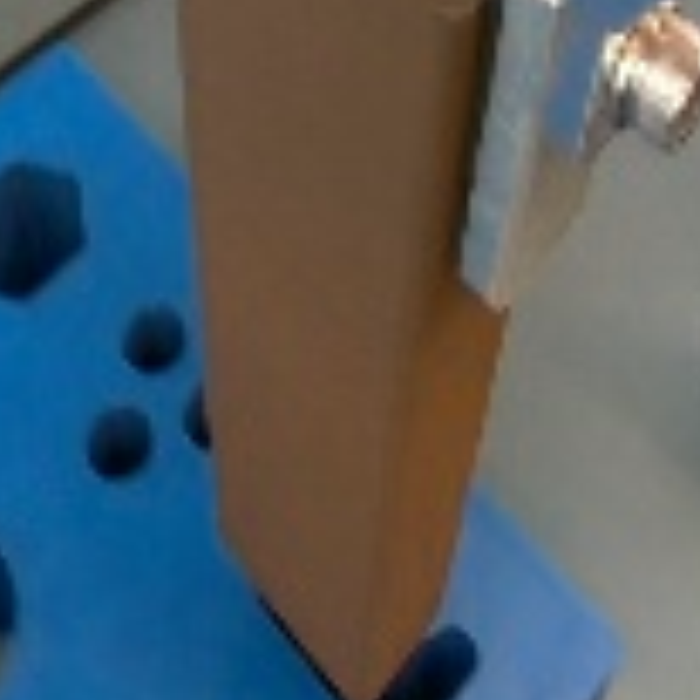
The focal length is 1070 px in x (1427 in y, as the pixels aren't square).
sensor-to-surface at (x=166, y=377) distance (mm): 293
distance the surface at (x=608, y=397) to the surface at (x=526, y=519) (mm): 45
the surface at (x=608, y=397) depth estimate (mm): 352
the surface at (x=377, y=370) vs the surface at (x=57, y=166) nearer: surface at (x=377, y=370)
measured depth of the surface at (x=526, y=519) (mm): 332
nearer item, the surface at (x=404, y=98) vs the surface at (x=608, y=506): surface at (x=404, y=98)
